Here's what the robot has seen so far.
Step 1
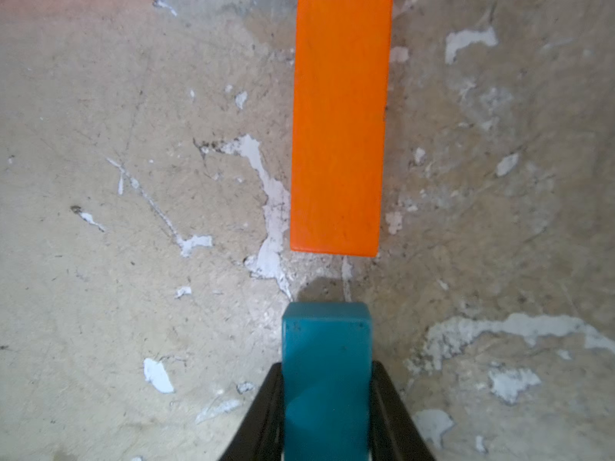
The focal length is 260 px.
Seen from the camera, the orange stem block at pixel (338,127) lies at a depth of 7.9 centimeters.
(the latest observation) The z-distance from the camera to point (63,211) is 12.6 centimeters.
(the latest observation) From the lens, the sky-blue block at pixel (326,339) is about 8.3 centimeters away.
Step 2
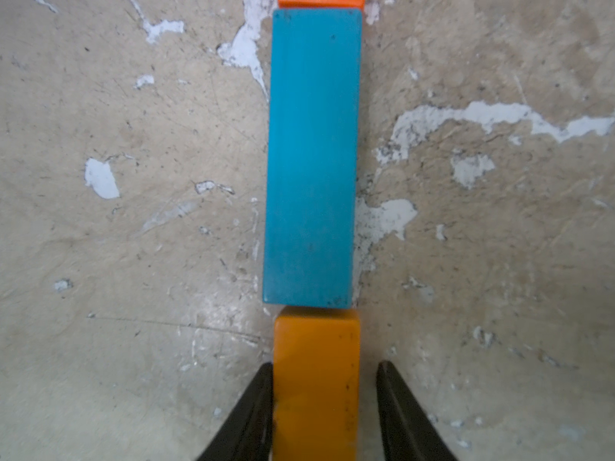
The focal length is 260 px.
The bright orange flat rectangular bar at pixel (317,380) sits 8.4 centimeters from the camera.
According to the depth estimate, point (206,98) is 10.3 centimeters from the camera.
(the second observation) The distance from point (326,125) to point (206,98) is 5.1 centimeters.
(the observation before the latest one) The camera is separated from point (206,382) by 11.5 centimeters.
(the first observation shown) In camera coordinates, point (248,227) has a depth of 10.4 centimeters.
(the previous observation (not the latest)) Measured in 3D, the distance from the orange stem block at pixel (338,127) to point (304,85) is 1.6 centimeters.
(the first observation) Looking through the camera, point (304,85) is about 8.0 centimeters away.
